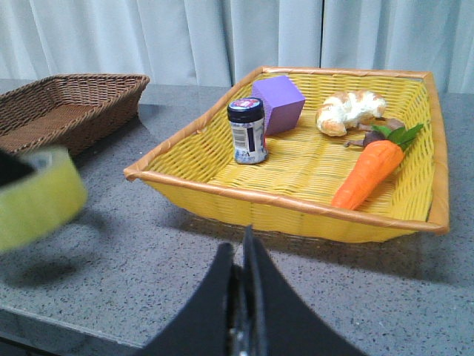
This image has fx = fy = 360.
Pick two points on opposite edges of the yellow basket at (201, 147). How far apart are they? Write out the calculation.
Real size ~ 30.0 cm
Edges: (152, 149), (446, 159)
Size in pixels = sqrt((446 - 152)**2 + (159 - 149)**2) = 294 px
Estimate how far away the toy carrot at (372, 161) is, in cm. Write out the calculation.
Real size ~ 3.6 cm
Edges: (360, 154), (390, 172)
Size in pixels = sqrt((390 - 360)**2 + (172 - 154)**2) = 35 px
Distance from the camera = focal length * real size / size in pixels = 360 * 3.6 / 35 = 37.0 cm
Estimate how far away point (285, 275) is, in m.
0.328
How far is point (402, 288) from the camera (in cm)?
30.7
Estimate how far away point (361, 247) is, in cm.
35.2
